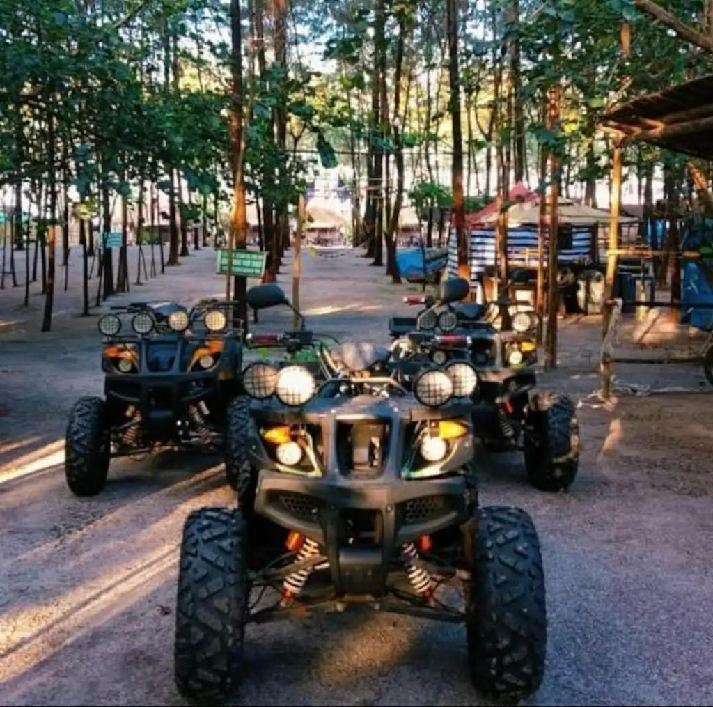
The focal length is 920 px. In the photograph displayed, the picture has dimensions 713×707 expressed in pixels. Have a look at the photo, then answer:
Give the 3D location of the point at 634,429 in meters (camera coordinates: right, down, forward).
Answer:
(2.52, 0.69, 8.32)

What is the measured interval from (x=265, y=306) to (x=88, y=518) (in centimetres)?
192

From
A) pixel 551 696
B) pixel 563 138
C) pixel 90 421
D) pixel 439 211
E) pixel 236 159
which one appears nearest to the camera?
pixel 551 696

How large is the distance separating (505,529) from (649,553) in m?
1.99

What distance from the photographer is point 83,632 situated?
3934 millimetres

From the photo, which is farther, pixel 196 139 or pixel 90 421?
pixel 196 139

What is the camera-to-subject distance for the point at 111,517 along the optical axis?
222 inches

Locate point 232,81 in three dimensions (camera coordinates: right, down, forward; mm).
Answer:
(-1729, -3809, 12836)

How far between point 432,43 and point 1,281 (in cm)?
1376

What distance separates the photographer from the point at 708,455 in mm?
7348

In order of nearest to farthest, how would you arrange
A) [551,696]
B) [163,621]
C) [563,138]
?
[551,696] → [163,621] → [563,138]

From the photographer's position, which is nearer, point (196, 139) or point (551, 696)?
point (551, 696)

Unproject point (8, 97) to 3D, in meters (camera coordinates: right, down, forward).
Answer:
(-3.17, -2.34, 8.38)

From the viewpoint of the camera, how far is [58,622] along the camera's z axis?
13.3ft

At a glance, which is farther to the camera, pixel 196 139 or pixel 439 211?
pixel 439 211

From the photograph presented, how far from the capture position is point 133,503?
596 centimetres

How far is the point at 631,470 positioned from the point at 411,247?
3581 centimetres

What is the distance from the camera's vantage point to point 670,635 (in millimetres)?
3898

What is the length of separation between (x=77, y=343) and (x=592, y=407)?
28.0 ft

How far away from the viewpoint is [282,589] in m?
3.48

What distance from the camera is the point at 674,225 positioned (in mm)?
18016

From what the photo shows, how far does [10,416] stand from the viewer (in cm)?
882

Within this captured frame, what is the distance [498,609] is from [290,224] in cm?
3959
